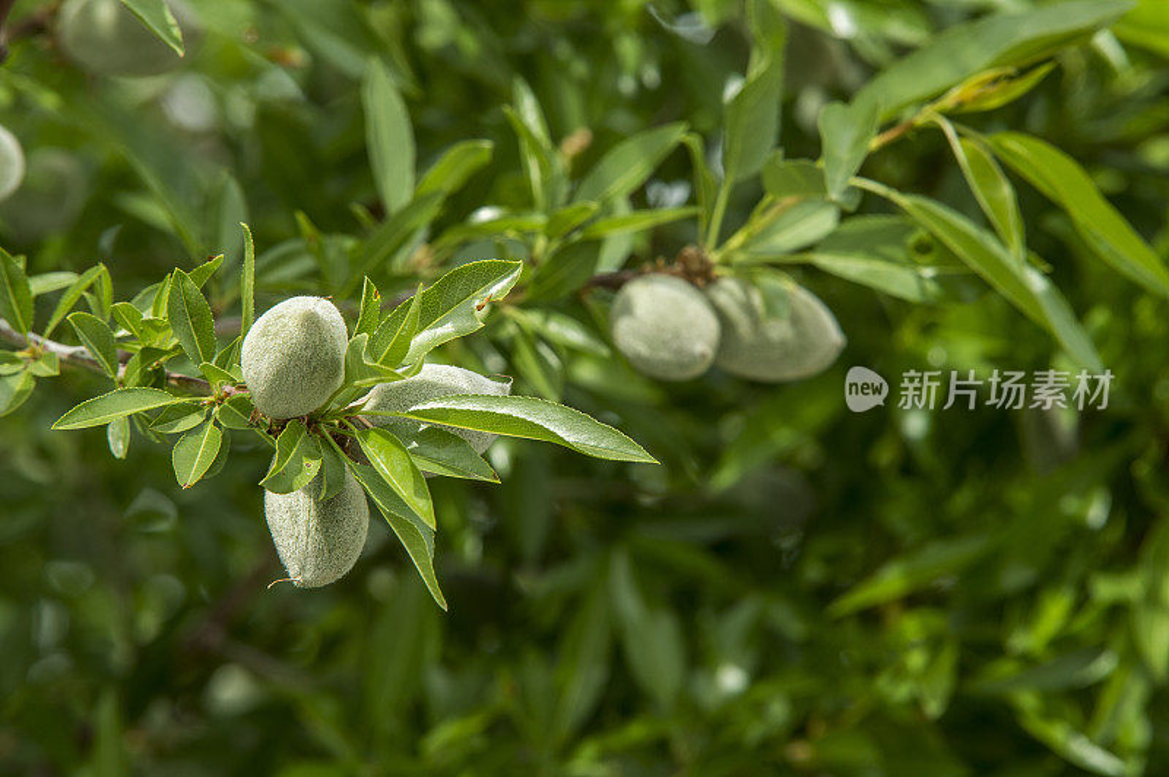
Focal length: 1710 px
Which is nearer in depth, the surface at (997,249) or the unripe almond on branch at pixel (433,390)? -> The unripe almond on branch at pixel (433,390)
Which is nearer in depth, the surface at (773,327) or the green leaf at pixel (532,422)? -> The green leaf at pixel (532,422)
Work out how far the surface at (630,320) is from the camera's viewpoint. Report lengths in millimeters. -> 457mm
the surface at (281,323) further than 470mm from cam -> No
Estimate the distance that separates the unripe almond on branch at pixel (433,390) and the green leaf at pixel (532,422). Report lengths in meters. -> 0.029m
